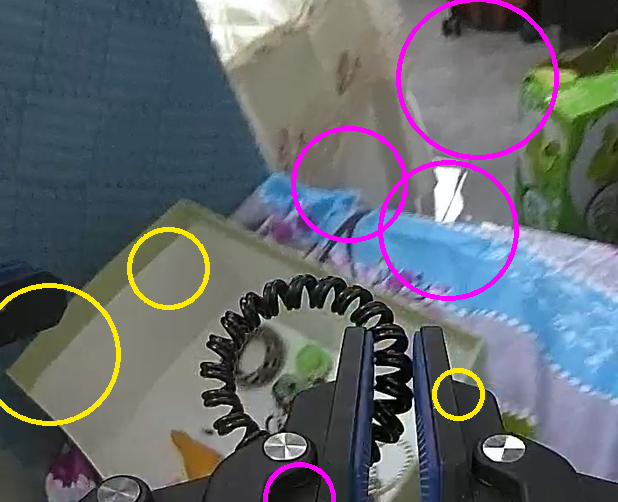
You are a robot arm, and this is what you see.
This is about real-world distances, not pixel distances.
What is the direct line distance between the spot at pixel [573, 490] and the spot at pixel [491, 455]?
About 1.4 centimetres.
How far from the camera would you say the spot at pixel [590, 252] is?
About 37.8 centimetres.
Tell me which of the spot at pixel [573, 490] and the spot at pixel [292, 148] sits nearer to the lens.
The spot at pixel [573, 490].
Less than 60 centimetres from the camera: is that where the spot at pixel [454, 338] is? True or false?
True.
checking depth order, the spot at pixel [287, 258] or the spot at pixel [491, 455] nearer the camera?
The spot at pixel [491, 455].
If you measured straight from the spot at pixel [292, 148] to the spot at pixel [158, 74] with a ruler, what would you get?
About 23.6 centimetres.
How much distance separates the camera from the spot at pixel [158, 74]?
About 38.8 centimetres.
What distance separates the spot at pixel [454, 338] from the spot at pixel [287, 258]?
About 11.3 centimetres.
